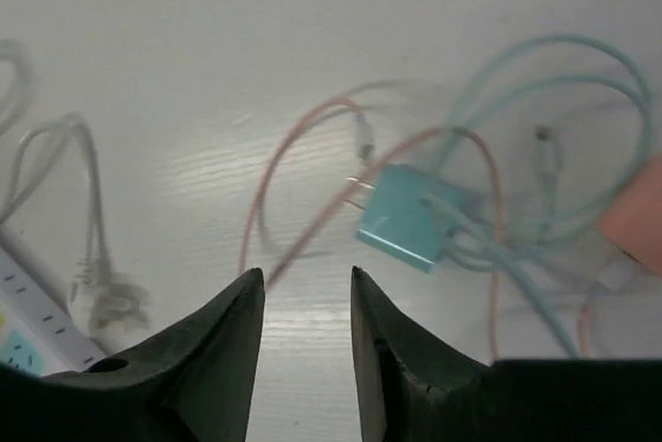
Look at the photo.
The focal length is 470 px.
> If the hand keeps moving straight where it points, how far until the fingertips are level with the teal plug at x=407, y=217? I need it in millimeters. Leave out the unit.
68
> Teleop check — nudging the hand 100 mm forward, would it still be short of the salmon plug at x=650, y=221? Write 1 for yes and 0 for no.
0
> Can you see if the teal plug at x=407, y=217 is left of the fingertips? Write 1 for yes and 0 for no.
0
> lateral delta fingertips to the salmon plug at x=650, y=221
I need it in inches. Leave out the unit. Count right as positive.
5.7
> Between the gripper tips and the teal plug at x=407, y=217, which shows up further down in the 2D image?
the gripper tips
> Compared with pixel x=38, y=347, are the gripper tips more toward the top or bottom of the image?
top
